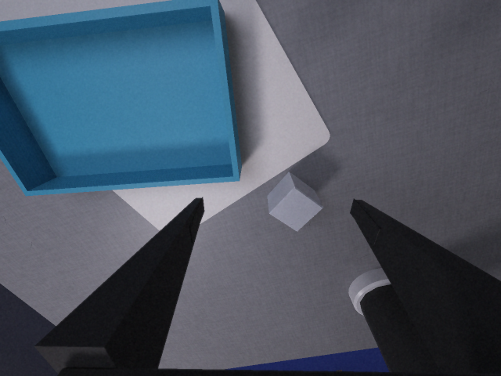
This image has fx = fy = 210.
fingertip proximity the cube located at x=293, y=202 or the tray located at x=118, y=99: The cube
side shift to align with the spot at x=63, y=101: Left by 199 mm
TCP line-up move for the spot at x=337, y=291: Right by 118 mm; down by 223 mm
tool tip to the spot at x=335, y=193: 141 mm
